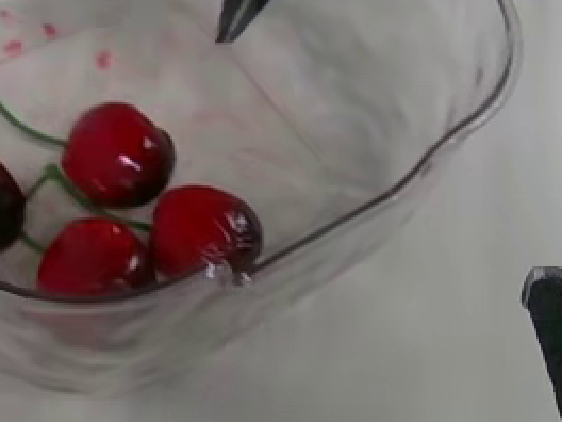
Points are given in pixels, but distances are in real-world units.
* **measured distance the spot at pixel (241, 5) to the spot at pixel (137, 195):** 74 mm
* **depth at the spot at pixel (460, 244):** 266 mm
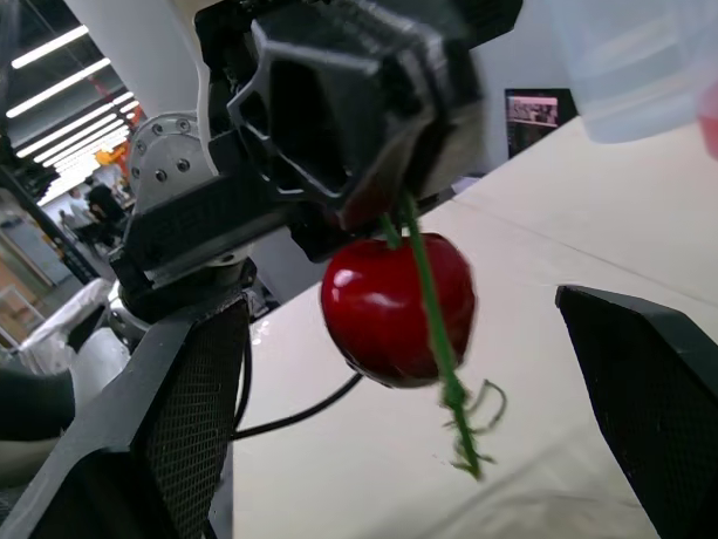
* **measured distance the spot at pixel (40, 407) to the cherry at (398, 293):** 264 mm
* **depth at the cherry at (398, 293):** 82 mm
